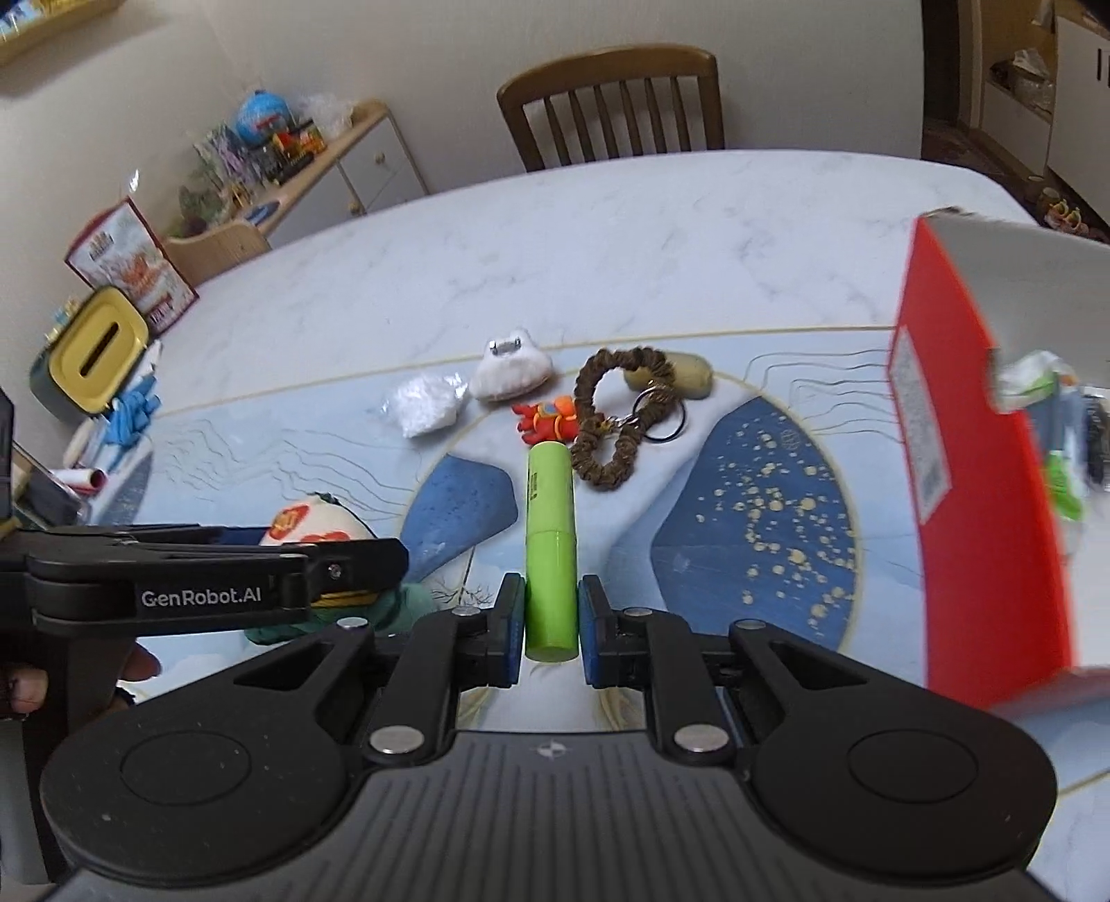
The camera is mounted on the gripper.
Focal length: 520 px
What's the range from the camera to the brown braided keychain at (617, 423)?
29.2 cm
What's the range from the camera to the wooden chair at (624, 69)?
81.5 cm
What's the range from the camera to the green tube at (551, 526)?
15.4 cm
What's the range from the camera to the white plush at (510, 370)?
31.3 cm
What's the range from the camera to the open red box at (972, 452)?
14.9 cm
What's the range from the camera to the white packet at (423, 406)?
31.6 cm
